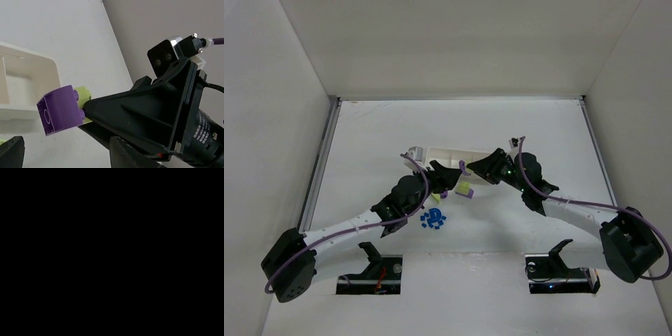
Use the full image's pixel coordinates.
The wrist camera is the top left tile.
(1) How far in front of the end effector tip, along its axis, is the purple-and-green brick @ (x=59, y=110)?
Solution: 3 cm
